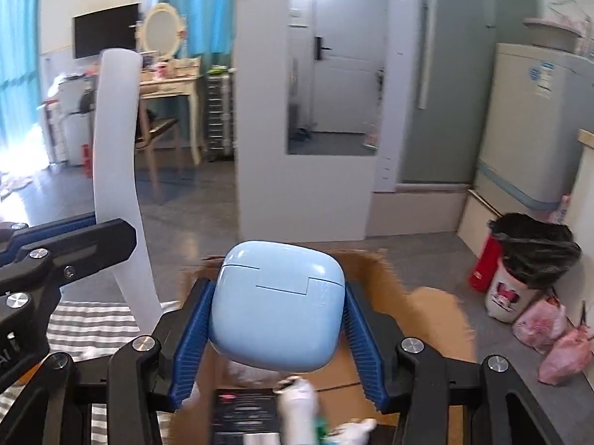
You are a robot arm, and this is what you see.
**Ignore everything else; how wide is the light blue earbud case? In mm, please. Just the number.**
45

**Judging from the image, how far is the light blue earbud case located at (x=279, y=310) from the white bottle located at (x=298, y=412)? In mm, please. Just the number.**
272

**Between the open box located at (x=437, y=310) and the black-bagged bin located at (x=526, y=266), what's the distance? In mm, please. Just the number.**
879

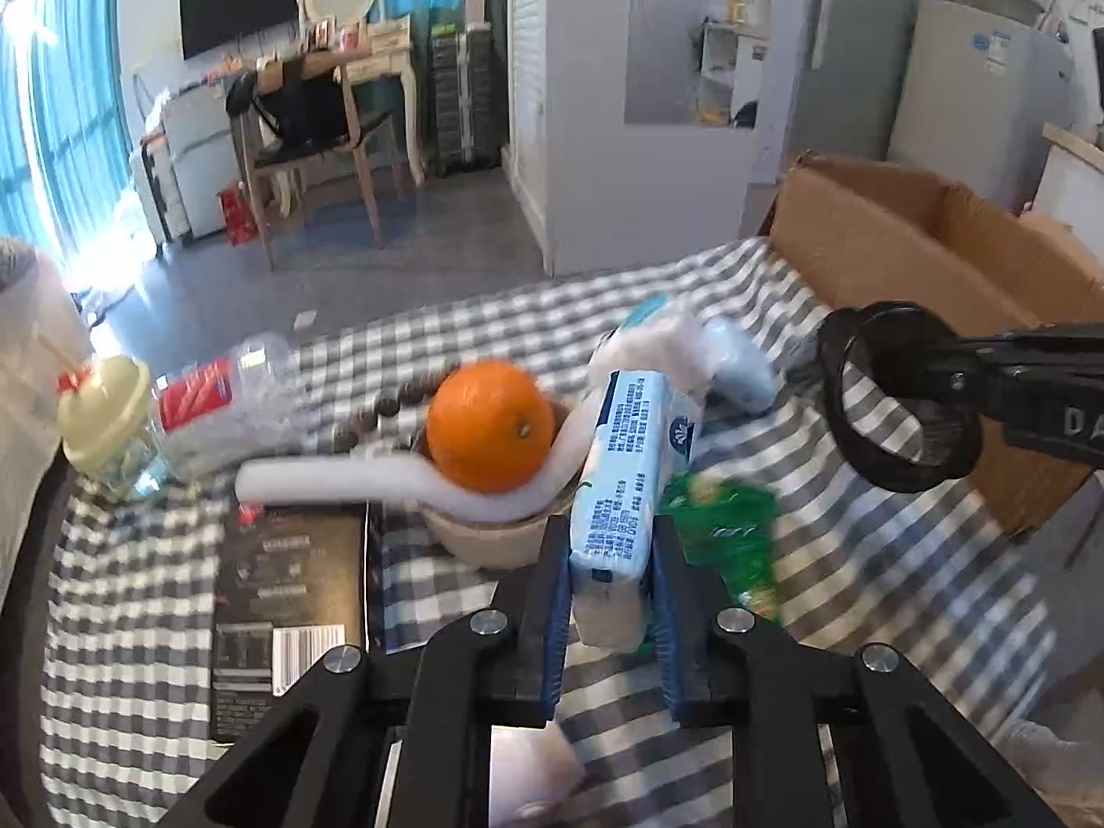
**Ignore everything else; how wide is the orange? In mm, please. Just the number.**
53

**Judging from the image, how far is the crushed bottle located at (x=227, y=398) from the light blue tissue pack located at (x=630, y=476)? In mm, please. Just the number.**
203

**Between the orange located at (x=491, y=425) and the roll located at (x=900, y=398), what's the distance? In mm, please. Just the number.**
149

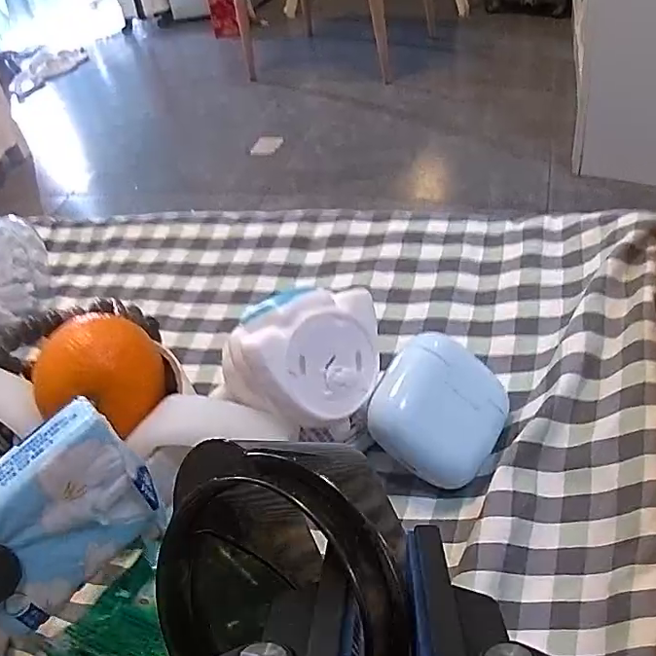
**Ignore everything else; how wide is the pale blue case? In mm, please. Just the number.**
49

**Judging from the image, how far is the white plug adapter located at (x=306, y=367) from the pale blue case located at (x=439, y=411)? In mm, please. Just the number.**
49

